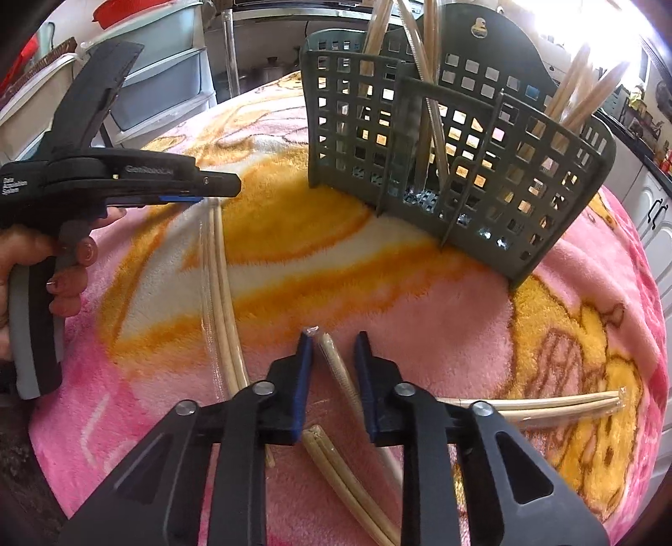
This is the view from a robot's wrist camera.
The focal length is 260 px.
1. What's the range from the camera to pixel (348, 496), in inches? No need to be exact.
Looks like 3 inches.
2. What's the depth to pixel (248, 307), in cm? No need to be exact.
That's 13 centimetres.
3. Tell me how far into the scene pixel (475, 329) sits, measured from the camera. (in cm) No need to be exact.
About 13 centimetres.
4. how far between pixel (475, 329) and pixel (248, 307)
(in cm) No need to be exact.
Just about 12 centimetres.
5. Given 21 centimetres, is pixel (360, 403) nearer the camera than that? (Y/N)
Y
